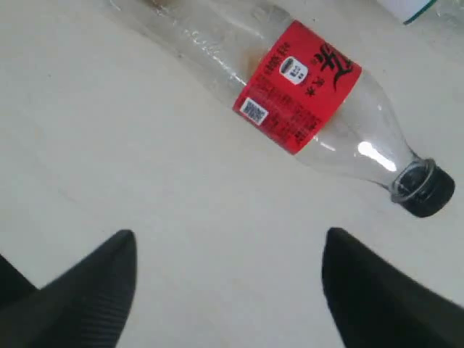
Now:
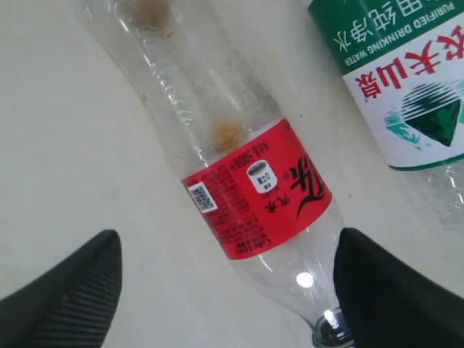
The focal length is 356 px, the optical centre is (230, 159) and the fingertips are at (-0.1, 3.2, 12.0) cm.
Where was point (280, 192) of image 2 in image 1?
[313, 76]
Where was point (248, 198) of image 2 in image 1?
[288, 92]
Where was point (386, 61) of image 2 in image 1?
out of view
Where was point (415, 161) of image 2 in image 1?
[419, 5]
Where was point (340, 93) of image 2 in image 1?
out of view
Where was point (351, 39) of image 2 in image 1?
out of view
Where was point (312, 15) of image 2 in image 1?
out of view
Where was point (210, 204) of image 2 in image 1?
[261, 112]
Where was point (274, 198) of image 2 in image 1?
[310, 83]
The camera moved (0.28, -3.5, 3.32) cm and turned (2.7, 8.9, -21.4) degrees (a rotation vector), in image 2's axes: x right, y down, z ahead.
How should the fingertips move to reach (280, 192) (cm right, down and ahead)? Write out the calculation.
In image 1: (313, 76)
Lens distortion: small
Corrected for the turn = (313, 76) rotated by (-2.7, -8.9, 21.4) degrees = (277, 120)
Shift in y = 120 - 192 = -72 px
Pixels from centre = 120 - 159 = -39 px
Depth = (focal length * move down - pixels from centre * move ahead) / shift = (356 * (-3.5) - (-39) * 3.32) / (-72) = (-1246 - (-129.48)) / (-72) = -1116.52 / (-72) = 15.5 cm
Right of the camera = (x - centre x) * depth / focal length = (280 - 230) * 15.5 / 356 = 2.2 cm
Down from the camera = (y - centre y) * depth / focal length = (192 - 159) * 15.5 / 356 = 1.4 cm
From the fingertips = (right, down, depth) - fingertips = (2.2, 1.4, 15.5) - (-0.1, 3.2, 12.0) = (2.3, -1.8, 3.5) cm
Between the fingers? no
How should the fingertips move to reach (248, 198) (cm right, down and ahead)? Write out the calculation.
In image 1: (288, 92)
Lens distortion: small
Corrected for the turn = (288, 92) rotated by (-2.7, -8.9, 21.4) degrees = (250, 125)
Shift in y = 125 - 198 = -73 px
Pixels from centre = 125 - 159 = -34 px
Depth = (focal length * move down - pixels from centre * move ahead) / shift = (356 * (-3.5) - (-34) * 3.32) / (-73) = (-1246 - (-112.88)) / (-73) = -1133.12 / (-73) = 15.5 cm
Right of the camera = (x - centre x) * depth / focal length = (248 - 230) * 15.5 / 356 = 0.8 cm
Down from the camera = (y - centre y) * depth / focal length = (198 - 159) * 15.5 / 356 = 1.7 cm
From the fingertips = (right, down, depth) - fingertips = (0.8, 1.7, 15.5) - (-0.1, 3.2, 12.0) = (0.9, -1.5, 3.5) cm
Between the fingers? no
